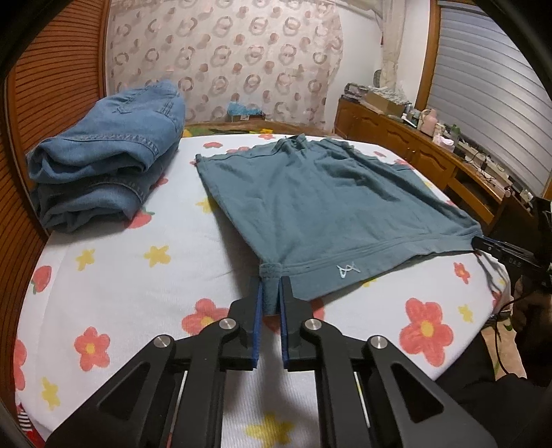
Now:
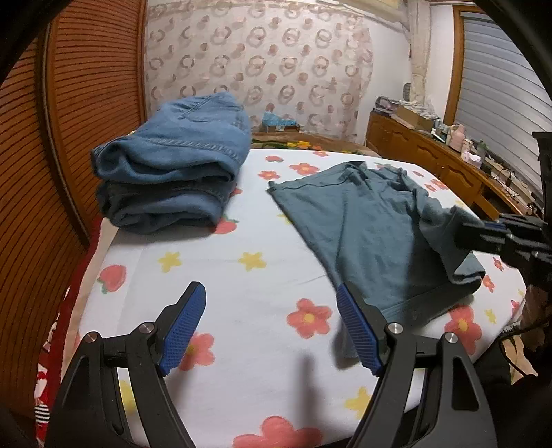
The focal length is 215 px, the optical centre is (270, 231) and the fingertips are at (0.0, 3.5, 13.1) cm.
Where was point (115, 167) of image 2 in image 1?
[40, 169]
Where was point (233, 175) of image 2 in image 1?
[144, 165]
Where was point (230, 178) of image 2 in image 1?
[142, 168]
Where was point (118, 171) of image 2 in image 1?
[41, 173]
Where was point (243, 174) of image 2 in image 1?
[174, 163]
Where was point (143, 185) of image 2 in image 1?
[63, 184]
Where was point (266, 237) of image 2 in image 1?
[177, 229]
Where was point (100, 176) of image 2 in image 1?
[31, 179]
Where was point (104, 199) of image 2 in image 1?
[37, 202]
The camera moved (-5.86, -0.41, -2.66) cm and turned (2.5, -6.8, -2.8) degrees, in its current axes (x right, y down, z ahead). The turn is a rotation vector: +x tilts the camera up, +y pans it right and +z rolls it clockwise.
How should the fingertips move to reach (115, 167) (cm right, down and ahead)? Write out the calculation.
In image 1: (40, 169)
Lens distortion: too large to triangulate
Estimated depth ≈ 16.3 cm
Right of the camera ≈ -15.2 cm
Down from the camera ≈ -6.3 cm
Offset = (right, down, depth) - fingertips = (-15.2, -6.3, 16.3) - (0.0, 3.5, 13.1) = (-15.2, -9.8, 3.2) cm
Between the fingers? no
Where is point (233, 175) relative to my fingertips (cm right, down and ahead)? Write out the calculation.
In image 1: (144, 165)
Lens distortion: too large to triangulate
Estimated depth ≈ 22.3 cm
Right of the camera ≈ -4.0 cm
Down from the camera ≈ -6.0 cm
Offset = (right, down, depth) - fingertips = (-4.0, -6.0, 22.3) - (0.0, 3.5, 13.1) = (-4.0, -9.5, 9.2) cm
Between the fingers? no
